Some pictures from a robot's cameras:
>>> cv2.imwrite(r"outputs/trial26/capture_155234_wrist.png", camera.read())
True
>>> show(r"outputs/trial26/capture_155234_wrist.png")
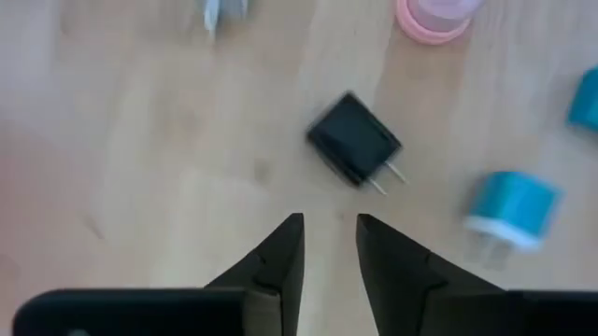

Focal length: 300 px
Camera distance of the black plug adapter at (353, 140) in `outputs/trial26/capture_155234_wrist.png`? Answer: 16.2 cm
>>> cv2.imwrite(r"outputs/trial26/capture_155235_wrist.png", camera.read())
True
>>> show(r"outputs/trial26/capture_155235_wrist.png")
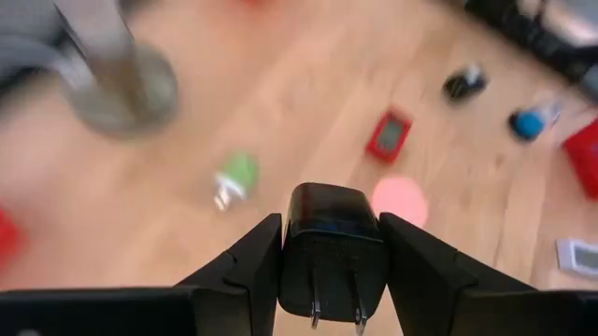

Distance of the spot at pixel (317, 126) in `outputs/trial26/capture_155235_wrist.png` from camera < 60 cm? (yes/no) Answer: yes
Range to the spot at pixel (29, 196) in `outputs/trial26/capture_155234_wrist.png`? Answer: 16.4 cm
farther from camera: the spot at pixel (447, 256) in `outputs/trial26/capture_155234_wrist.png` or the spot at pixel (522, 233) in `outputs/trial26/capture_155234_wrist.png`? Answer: the spot at pixel (447, 256) in `outputs/trial26/capture_155234_wrist.png`
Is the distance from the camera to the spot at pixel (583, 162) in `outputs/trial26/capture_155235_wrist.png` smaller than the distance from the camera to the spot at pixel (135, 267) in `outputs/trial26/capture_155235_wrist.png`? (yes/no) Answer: no
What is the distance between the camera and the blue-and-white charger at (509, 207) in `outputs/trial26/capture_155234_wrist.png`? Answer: 14.9 cm
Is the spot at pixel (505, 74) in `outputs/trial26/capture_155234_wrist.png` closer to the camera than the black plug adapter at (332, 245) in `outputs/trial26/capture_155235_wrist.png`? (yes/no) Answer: no
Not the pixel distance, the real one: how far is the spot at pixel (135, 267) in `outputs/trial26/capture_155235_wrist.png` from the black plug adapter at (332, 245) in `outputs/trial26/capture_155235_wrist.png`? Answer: 22.2 cm
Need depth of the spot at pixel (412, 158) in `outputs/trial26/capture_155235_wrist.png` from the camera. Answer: 35.2 cm
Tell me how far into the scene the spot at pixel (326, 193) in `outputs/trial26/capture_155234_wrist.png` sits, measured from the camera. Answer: 17.2 cm
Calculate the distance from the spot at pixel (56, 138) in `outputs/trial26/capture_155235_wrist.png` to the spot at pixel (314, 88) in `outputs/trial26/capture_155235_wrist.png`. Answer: 25.5 cm
